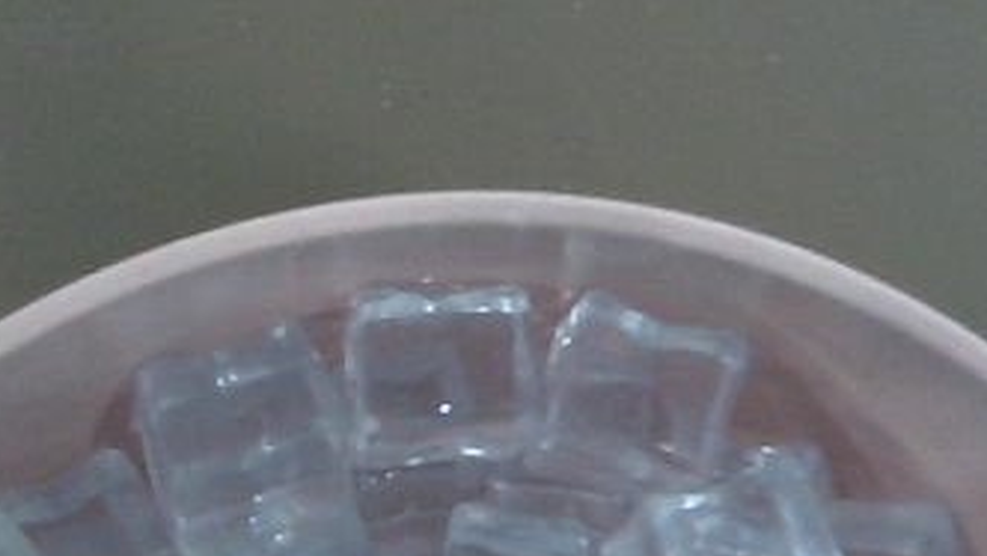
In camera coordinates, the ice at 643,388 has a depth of 18.7 centimetres.
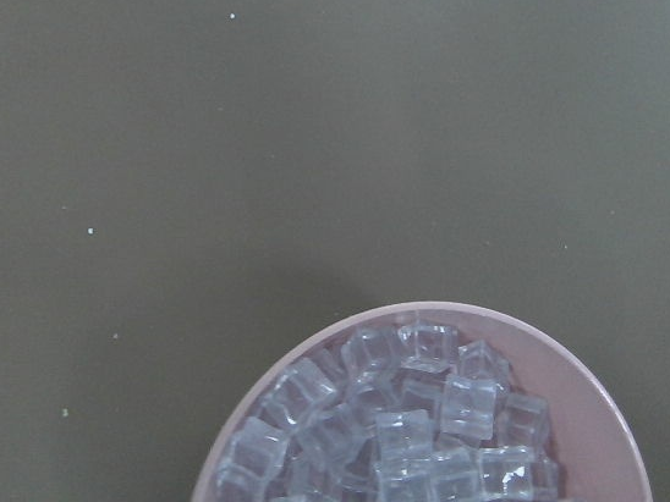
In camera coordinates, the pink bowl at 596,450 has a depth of 28.1 centimetres.
